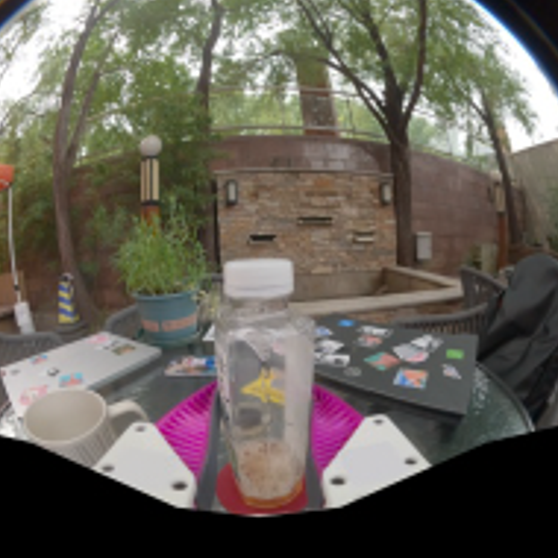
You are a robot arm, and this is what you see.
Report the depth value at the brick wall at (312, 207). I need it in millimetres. 3255 millimetres or so.
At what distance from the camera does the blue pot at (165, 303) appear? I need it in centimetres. 45.3 centimetres.
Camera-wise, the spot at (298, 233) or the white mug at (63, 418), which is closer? The white mug at (63, 418), I think.
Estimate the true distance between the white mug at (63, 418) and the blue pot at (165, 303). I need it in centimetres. Roughly 31.6 centimetres in a straight line.
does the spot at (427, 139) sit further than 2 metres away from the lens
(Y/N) Y
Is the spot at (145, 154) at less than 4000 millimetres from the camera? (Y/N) Y
